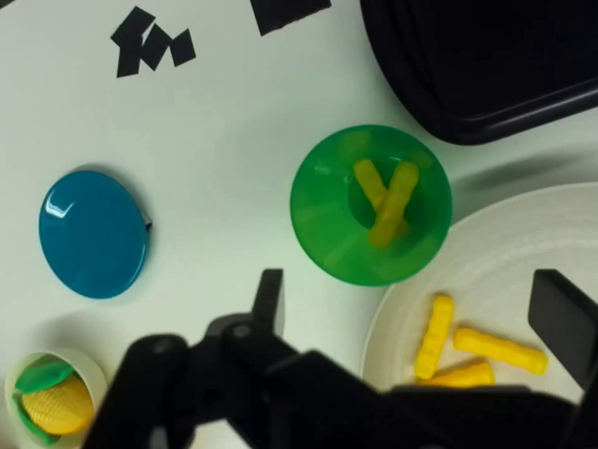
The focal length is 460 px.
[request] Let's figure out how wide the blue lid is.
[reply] 10 cm
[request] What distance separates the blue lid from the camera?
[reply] 35 cm
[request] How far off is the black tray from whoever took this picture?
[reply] 25 cm
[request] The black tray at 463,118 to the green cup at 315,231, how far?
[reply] 10 cm
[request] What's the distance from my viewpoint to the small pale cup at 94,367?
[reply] 35 cm
